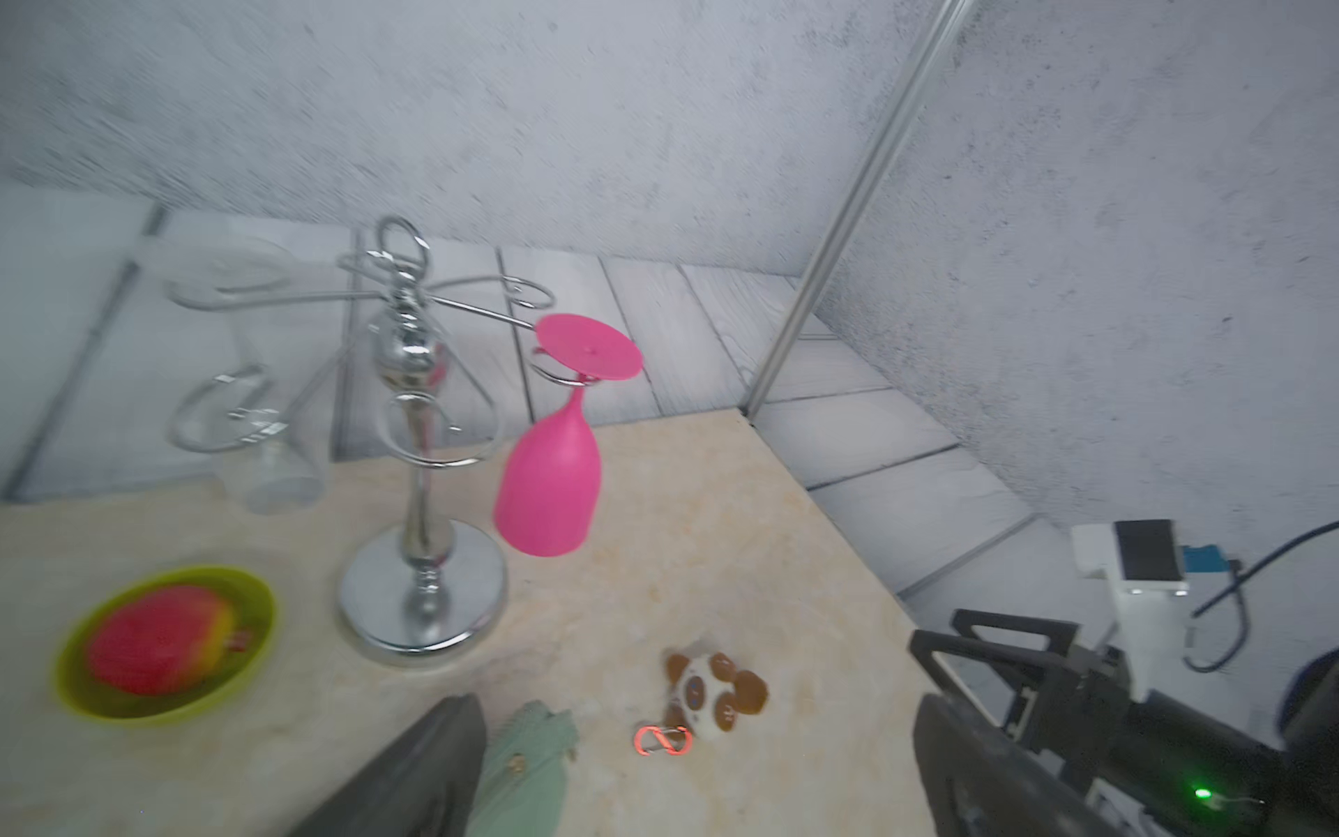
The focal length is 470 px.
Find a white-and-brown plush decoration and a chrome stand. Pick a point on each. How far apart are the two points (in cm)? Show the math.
White-and-brown plush decoration: pixel (718, 692), depth ≈ 48.4 cm
Chrome stand: pixel (425, 579), depth ≈ 43.8 cm
Difference in the image plane ≈ 30.3 cm
Depth difference = 48.4 − 43.8 = 4.6 cm
Straight-line distance = √(difference in the image plane² + depth difference²) = √(30.3² + 4.6²) = 30.6 cm
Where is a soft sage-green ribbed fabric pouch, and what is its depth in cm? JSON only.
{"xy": [537, 751], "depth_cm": 38.2}
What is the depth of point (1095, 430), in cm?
54.1
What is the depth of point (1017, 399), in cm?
59.7
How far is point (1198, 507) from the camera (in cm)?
48.4
